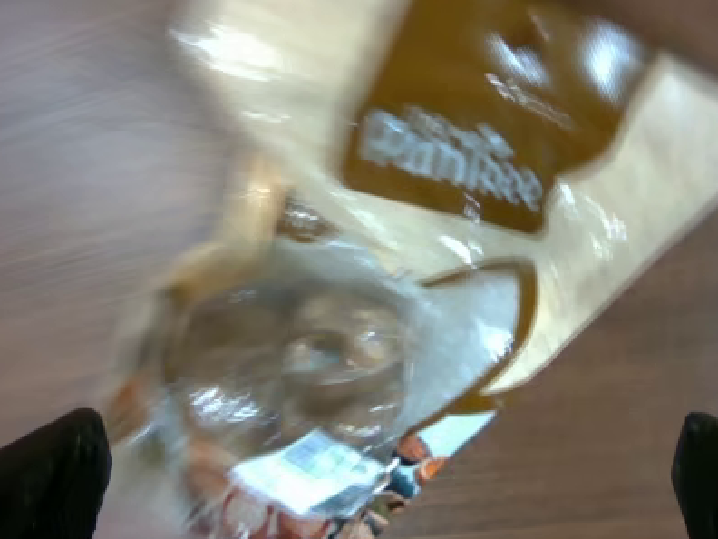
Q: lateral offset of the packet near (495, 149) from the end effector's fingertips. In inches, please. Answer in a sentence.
The arm's lateral step to align the jaws with the packet near (495, 149) is 1.3 in right.

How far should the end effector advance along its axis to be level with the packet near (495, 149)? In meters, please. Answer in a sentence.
To be level with the packet near (495, 149), the gripper must still advance 0.107 m.

